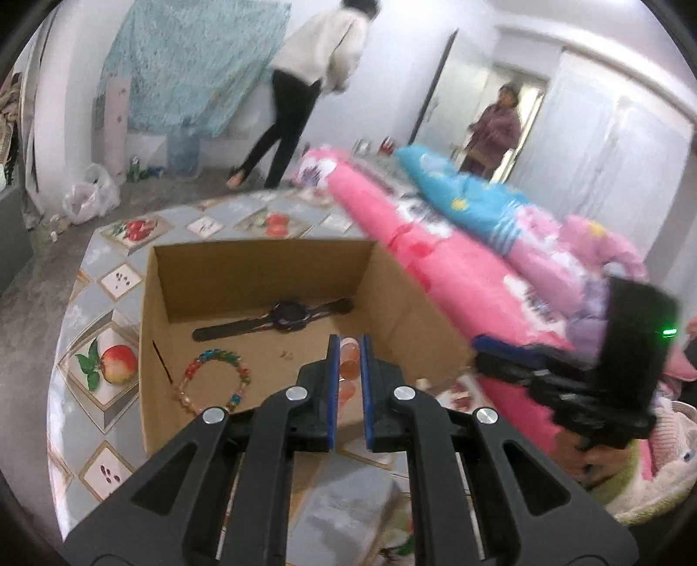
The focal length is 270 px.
how far away is the black watch located at 287,315 from the camera in this shot
(in inches) Digits only.
14.0
Which is more close to camera, the blue pillow located at 461,196 or the open cardboard box located at 261,265?
open cardboard box
Need to know the nearer one: the rolled pink blanket located at 440,278 or the point at 326,112.
rolled pink blanket located at 440,278
Which is farther away in this picture, the point at 274,351 or the point at 398,84?
point at 398,84
Okay, the point at 212,349 versus the point at 339,132: which one's closer to the camera?
point at 212,349
Can you tell how much farther the camera is from the point at 225,244 than from the point at 145,400? (in inches) Digits only.
5.9
